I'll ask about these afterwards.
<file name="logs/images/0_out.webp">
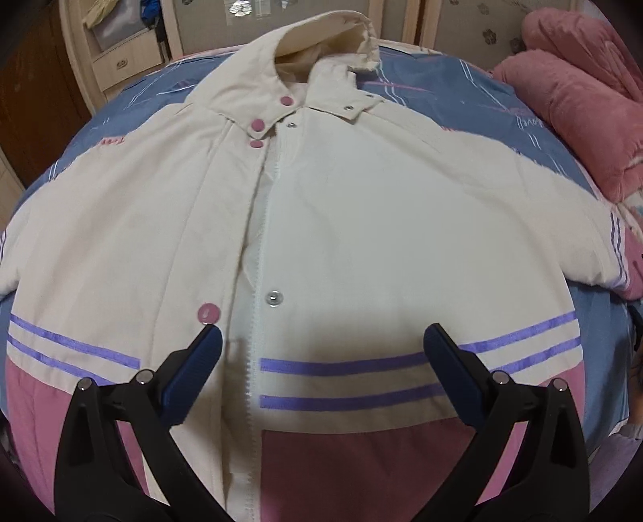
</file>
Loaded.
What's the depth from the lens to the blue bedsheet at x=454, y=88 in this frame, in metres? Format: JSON {"answer_m": 0.406}
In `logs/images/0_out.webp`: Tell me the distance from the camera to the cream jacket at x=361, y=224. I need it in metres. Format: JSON {"answer_m": 0.170}
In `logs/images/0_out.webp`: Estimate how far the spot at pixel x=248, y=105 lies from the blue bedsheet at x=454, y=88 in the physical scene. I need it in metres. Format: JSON {"answer_m": 0.471}
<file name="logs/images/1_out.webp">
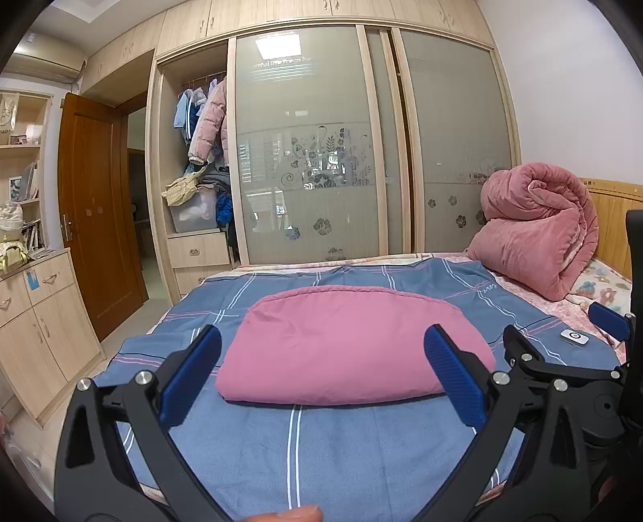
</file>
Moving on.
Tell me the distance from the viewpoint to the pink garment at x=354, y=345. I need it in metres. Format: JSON {"answer_m": 0.457}
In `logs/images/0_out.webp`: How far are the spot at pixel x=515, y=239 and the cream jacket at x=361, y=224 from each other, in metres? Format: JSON {"answer_m": 0.124}
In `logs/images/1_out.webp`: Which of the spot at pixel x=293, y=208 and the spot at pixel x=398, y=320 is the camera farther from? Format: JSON {"answer": "spot at pixel x=293, y=208"}
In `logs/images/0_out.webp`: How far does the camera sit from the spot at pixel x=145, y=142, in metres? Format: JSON {"answer_m": 0.189}
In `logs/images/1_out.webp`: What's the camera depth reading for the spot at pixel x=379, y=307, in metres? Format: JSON {"answer_m": 0.566}
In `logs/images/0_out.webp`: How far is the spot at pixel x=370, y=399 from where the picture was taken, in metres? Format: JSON {"answer_m": 0.110}
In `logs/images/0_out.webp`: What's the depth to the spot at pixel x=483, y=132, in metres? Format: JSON {"answer_m": 0.302}
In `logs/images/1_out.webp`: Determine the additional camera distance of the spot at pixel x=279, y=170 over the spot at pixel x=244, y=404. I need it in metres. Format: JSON {"answer_m": 0.839}
